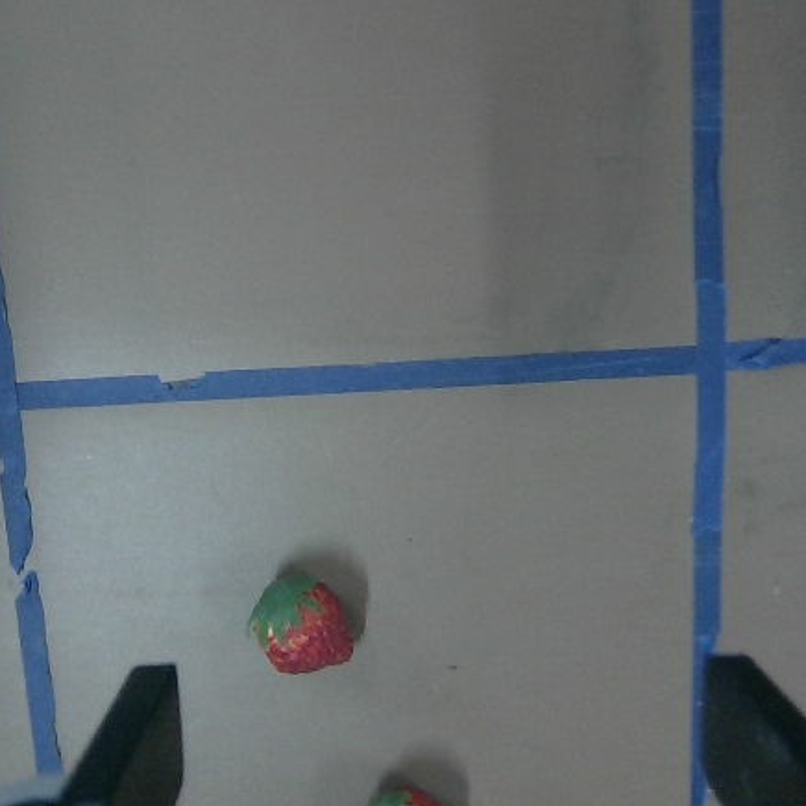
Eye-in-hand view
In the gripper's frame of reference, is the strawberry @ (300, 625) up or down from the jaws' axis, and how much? Down by 3.8 cm.
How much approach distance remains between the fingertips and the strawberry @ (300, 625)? ~11.6 cm.
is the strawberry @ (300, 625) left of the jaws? Yes.
